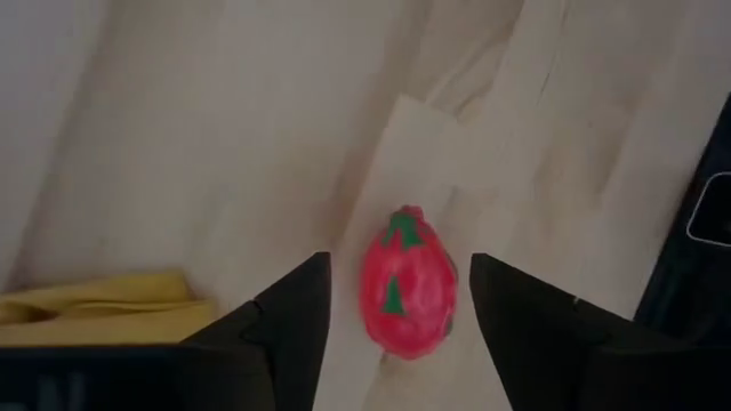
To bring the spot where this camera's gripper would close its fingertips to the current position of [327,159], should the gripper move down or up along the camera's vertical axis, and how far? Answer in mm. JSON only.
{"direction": "up", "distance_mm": 45}

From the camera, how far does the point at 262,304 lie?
72 millimetres

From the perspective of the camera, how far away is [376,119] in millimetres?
197

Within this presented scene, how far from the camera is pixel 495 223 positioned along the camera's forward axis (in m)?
0.217

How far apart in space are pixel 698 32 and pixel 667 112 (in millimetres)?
53

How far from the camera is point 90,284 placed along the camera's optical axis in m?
0.171

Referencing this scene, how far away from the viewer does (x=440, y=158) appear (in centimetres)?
20.6

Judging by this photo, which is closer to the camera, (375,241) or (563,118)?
(375,241)

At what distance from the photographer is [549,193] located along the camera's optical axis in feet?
0.728

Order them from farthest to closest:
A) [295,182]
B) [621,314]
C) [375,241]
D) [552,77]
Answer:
[621,314] > [552,77] > [295,182] > [375,241]

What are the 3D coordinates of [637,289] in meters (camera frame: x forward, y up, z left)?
(0.241, -0.053, -0.178)

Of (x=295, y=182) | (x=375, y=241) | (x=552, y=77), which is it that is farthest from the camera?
(x=552, y=77)

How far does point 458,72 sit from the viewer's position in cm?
20.3

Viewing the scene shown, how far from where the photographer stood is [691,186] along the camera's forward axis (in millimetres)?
231

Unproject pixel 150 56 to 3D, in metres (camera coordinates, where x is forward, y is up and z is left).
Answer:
(0.173, 0.072, 0.103)

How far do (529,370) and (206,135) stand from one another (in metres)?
0.170

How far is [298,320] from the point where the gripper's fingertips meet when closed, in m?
0.045

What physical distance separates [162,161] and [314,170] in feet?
0.242

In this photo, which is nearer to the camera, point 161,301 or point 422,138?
point 161,301

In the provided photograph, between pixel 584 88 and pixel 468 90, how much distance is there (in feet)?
0.245

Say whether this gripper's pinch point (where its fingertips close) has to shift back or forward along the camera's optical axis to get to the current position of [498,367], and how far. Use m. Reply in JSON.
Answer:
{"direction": "back", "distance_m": 0.019}

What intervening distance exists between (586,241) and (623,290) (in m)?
0.046

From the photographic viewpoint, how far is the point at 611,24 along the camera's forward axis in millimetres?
219

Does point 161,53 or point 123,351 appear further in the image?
point 161,53

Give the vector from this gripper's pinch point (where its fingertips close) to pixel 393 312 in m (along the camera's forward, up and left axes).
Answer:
(0.053, -0.026, -0.001)

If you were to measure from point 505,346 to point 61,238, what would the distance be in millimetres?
199

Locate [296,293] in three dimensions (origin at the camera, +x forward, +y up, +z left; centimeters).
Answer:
(7.7, -1.8, 1.5)
